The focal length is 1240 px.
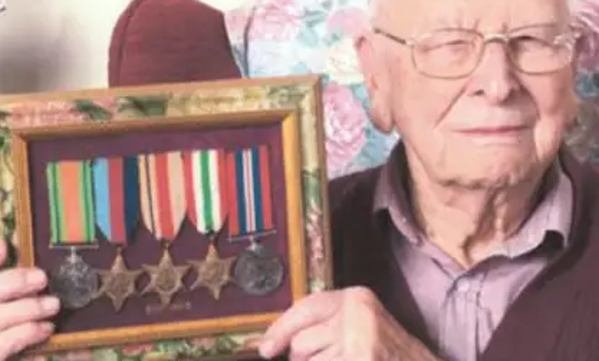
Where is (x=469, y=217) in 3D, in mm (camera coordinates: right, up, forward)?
(177, -39, 1293)

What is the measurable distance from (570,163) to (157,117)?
0.49 meters

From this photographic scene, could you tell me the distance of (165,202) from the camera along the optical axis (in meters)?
1.16

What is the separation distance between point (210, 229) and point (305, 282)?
0.10 m

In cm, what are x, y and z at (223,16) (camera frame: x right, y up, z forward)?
(-10, 21, 161)

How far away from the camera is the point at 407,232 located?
4.35 feet

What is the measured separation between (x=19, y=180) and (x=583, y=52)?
29.8 inches

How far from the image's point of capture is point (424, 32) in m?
1.21

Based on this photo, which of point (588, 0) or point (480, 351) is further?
point (588, 0)

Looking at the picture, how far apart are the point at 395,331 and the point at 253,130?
238mm

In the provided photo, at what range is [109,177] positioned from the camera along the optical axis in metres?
1.15

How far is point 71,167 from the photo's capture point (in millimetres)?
1142

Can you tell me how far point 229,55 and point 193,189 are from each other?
459 millimetres

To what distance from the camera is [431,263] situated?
1.33 meters

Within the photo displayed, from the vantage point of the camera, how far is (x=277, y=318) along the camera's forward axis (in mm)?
1166

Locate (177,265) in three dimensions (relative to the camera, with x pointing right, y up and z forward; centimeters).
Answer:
(-11, -8, 116)

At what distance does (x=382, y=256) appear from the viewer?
1337mm

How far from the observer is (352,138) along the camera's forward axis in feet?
5.16

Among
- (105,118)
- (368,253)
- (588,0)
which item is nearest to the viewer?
(105,118)

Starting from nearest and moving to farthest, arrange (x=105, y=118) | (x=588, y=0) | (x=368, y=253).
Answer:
1. (x=105, y=118)
2. (x=368, y=253)
3. (x=588, y=0)

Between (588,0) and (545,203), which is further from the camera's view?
(588,0)

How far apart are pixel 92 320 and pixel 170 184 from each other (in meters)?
0.14

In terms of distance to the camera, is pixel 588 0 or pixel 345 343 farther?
pixel 588 0
